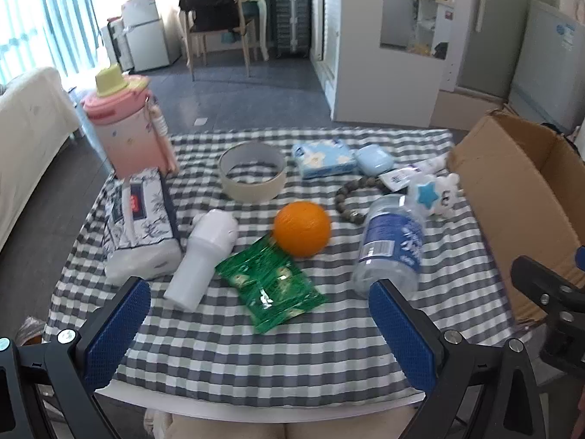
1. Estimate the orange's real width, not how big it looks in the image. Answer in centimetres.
5.5 cm, roughly.
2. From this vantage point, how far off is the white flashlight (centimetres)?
Close to 23.1 cm.
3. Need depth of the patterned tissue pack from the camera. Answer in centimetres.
Approximately 23.5 cm.
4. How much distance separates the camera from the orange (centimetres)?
Around 23.2 cm.
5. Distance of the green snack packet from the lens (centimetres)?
I'd say 22.6 cm.
